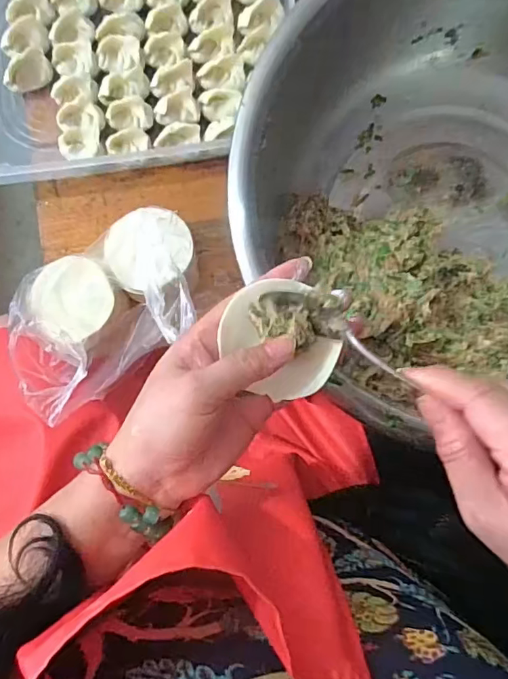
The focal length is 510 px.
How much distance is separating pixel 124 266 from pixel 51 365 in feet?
0.36

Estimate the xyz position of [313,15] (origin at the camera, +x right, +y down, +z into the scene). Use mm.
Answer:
(40, -225, 373)

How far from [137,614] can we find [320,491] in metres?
0.23

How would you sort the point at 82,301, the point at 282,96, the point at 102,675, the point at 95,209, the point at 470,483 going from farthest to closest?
the point at 95,209, the point at 82,301, the point at 282,96, the point at 470,483, the point at 102,675

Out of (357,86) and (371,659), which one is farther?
(357,86)

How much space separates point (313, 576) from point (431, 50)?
460 mm

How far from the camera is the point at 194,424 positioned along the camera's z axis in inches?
10.36

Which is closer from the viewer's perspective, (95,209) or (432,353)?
(432,353)

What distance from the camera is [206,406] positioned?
26.3 cm

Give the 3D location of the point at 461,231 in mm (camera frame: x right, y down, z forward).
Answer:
(195, -100, 506)

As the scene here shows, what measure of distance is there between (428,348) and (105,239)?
28.9 cm

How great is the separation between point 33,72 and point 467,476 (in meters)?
0.52

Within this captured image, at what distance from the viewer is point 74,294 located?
0.44 metres

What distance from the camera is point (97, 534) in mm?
282

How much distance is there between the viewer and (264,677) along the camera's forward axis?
0.21 m

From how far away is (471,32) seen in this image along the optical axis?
47.6cm

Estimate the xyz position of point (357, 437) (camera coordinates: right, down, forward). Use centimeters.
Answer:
(10.2, 9.9, 50.9)

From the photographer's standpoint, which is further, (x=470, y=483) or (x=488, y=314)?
(x=488, y=314)

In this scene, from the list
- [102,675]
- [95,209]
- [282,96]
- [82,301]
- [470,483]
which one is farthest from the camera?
[95,209]

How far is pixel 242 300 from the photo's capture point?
29.8 cm

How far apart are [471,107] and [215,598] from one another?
0.49 metres

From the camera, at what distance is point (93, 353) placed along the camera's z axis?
438 mm

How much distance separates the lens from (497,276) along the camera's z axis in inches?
19.70
